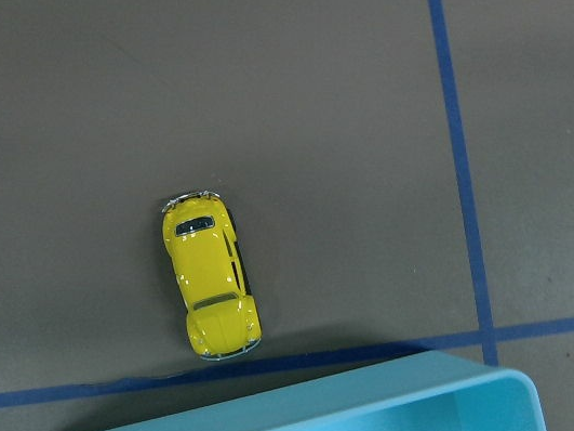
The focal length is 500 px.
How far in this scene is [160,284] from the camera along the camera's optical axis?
35.3 centimetres

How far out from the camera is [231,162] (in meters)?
0.361

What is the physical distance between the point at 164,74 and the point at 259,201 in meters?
0.116

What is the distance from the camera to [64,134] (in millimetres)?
358

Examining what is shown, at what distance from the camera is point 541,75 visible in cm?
37.4

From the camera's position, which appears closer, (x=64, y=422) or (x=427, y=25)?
(x=64, y=422)

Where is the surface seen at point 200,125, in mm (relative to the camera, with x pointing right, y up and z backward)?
(-63, 65, -362)

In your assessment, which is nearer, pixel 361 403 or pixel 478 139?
pixel 361 403

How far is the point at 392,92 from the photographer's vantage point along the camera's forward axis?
369 millimetres

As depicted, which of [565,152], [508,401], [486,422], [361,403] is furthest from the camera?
[565,152]

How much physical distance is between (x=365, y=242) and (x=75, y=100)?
23.3cm

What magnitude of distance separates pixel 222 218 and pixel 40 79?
0.169m

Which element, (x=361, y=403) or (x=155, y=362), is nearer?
(x=361, y=403)

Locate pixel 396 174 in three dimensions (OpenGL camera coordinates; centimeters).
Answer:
(7.9, 2.9, -36.5)

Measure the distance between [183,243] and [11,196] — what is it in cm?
13.5

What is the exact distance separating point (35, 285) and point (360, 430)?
9.89 inches

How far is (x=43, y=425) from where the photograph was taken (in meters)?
0.343

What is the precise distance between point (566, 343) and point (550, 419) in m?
0.055

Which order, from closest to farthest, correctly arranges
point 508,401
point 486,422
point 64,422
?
point 508,401 < point 486,422 < point 64,422

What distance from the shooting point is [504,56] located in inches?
14.74

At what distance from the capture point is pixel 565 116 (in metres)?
0.373

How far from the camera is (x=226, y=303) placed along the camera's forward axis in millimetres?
324

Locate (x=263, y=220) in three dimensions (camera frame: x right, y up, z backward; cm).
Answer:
(-1.7, -0.4, -35.9)
